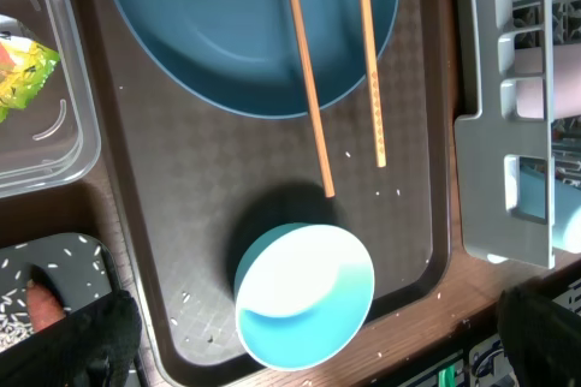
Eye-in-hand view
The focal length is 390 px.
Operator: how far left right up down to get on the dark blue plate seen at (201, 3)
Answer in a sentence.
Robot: I'd say 81 mm left and 58 mm up.
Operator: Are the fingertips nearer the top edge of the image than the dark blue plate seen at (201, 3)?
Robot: No.
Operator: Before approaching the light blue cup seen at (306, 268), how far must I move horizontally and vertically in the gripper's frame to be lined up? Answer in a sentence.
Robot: It's 8 mm left and 158 mm down.
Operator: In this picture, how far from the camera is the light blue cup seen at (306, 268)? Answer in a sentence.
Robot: Its depth is about 346 mm.
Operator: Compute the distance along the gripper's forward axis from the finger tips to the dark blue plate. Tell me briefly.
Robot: 229 mm from the fingertips.
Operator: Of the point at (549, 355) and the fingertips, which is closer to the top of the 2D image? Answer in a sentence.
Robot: The fingertips are closer to the top edge than the point at (549, 355).
